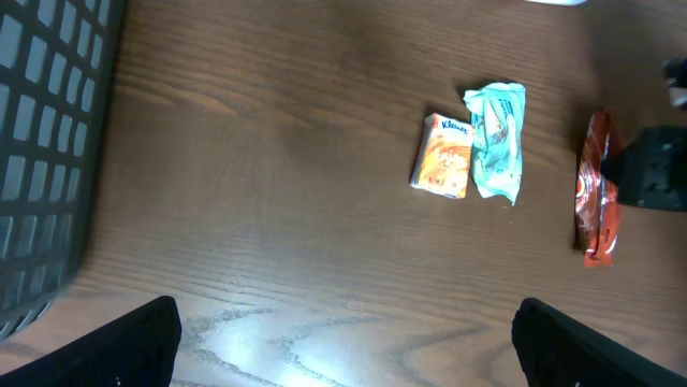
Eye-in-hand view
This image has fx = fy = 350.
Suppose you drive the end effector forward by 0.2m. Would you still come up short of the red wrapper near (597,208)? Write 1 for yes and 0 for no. 1
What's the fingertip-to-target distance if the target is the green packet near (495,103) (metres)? 0.306m
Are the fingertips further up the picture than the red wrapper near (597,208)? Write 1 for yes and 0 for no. 0
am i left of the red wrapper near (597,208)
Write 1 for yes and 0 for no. 1
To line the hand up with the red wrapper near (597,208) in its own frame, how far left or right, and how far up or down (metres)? 0.269m right and 0.104m down
